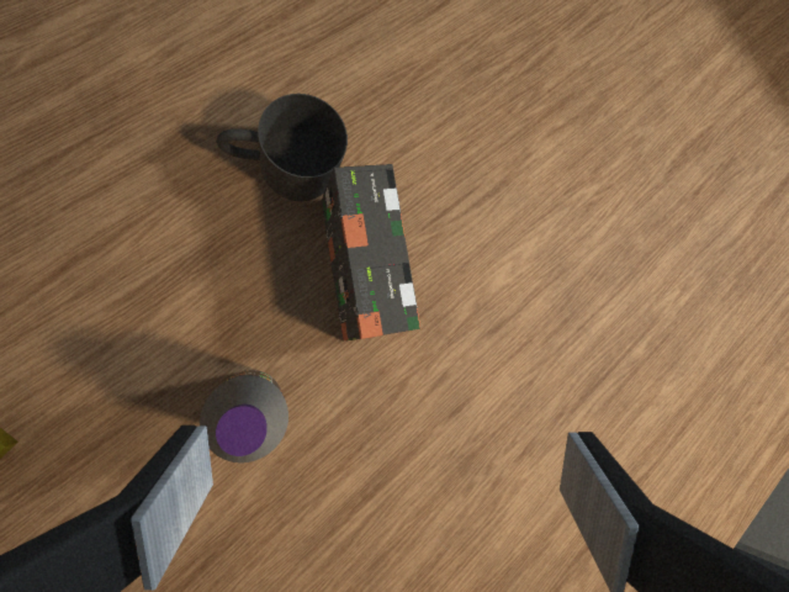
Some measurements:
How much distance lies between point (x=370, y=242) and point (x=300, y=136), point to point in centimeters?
about 17.1 cm
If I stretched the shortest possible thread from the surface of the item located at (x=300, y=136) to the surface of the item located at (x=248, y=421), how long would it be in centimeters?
about 17.8 cm
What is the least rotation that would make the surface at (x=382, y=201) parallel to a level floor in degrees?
about 0°
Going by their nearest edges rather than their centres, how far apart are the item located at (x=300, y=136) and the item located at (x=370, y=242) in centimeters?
about 0.4 cm
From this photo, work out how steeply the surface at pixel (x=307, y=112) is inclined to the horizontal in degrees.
about 89°
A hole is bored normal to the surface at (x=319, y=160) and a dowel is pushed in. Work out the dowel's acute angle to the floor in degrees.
about 90°
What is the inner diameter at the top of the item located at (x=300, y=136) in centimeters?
about 7.9 cm
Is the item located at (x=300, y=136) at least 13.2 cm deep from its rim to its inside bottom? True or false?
false
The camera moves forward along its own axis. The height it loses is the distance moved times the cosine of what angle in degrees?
about 17°
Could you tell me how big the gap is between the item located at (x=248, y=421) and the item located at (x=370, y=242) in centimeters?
about 7.8 cm
